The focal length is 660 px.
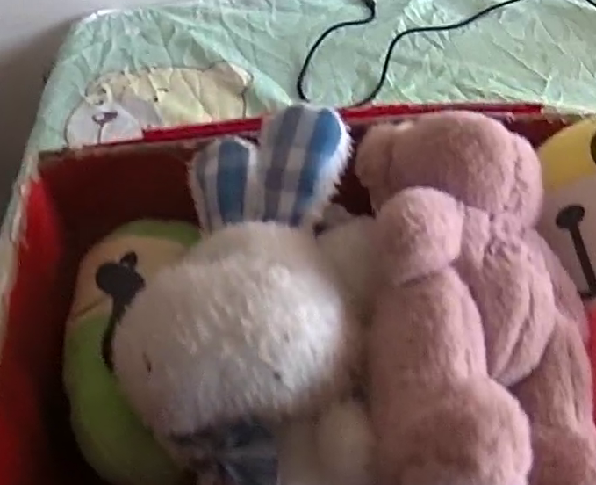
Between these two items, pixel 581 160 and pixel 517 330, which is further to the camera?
pixel 581 160

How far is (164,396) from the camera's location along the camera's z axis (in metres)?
0.18

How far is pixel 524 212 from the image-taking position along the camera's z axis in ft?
0.74

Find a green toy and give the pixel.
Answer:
[113,368]

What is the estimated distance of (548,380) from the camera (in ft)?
0.65

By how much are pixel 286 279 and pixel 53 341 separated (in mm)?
126

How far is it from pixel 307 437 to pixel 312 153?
0.312 ft

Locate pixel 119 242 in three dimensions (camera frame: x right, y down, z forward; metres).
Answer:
(-0.075, -0.001, 0.272)

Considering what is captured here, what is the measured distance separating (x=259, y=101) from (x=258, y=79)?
33mm

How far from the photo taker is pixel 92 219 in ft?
0.98

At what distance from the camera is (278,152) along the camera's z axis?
226mm

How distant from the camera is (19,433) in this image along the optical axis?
0.682 feet

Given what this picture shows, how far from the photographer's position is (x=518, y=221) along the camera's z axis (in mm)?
223

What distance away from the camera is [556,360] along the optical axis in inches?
7.88

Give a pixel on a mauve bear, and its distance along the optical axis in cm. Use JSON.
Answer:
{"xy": [468, 316], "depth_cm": 18.5}

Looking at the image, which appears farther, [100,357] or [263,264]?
[100,357]

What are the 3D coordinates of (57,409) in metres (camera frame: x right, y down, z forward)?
(-0.097, 0.067, 0.247)

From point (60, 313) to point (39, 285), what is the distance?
22 millimetres

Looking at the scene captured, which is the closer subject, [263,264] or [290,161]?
[263,264]
